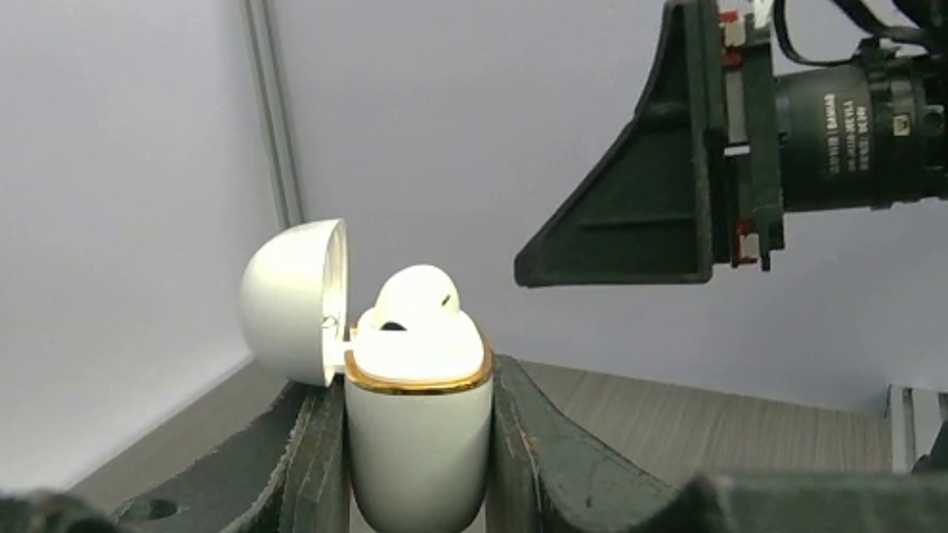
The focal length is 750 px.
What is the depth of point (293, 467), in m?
0.088
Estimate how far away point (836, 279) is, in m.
0.735
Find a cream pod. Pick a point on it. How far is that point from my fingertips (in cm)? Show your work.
Where the fingertips would meet: at (418, 369), depth: about 14.9 cm
Cream pod: at (415, 360), depth: about 11.2 cm
Ahead = object depth - fingertip depth = 11.2 - 14.9 = -3.7 cm
Right of the fingertips: about 0.0 cm
Down from the fingertips: about -0.6 cm
Distance = sqrt(ahead^2 + right^2 + down^2) = sqrt((-3.7)^2 + 0.0^2 + (-0.6)^2) = 3.7 cm
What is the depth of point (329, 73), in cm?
92.2
